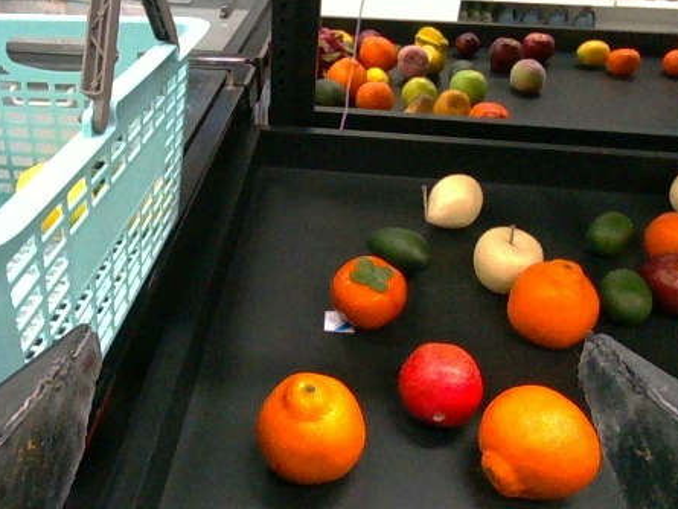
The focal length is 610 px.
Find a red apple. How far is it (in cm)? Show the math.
Pixel: (441, 380)
Opposite edges: (398, 384), (482, 384)
Span in the image = 482 - 398 = 84 px
True span ≈ 7.8 cm
Distance from the camera = focal length · true span / span in the image = 610 · 7.8 / 84 = 56.6 cm
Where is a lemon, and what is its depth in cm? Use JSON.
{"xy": [593, 52], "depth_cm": 163.5}
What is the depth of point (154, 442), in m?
0.487
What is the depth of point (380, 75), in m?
1.409
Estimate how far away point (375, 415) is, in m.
0.594
